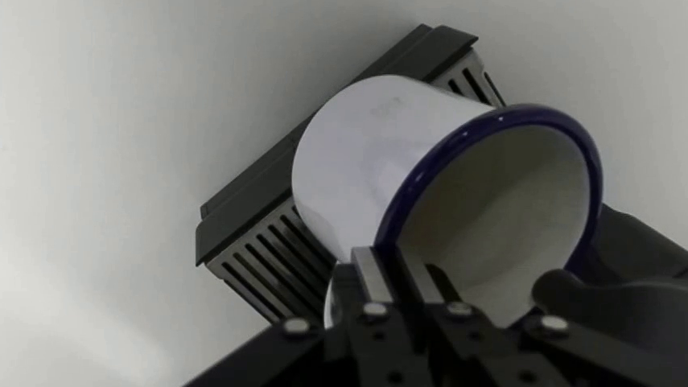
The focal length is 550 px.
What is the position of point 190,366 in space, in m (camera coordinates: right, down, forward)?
(-0.109, 0.123, 0.377)

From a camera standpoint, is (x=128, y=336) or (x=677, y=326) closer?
(x=677, y=326)

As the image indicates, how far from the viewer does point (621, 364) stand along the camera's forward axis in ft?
0.361

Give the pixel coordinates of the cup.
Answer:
(446, 195)

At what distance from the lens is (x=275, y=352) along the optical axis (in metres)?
0.108

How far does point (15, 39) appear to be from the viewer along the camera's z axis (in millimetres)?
271

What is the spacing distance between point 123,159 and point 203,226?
6.6 centimetres

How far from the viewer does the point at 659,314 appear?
6.47 inches

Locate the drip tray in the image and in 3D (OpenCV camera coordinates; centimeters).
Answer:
(270, 258), at (-3.7, 3.3, 27.1)

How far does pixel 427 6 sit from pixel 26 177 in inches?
9.72

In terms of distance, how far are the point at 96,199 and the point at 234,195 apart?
0.088 m

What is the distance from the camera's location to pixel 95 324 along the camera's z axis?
347 mm

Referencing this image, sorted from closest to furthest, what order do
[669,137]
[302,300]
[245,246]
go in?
1. [245,246]
2. [302,300]
3. [669,137]

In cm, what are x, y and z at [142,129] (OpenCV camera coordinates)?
(-11.5, -3.7, 30.4)

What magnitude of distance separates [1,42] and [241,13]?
0.125m

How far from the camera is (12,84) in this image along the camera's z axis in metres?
0.278

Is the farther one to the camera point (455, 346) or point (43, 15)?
point (43, 15)

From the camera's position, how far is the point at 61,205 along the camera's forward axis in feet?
1.018

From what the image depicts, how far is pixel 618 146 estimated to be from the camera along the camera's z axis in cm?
38.4
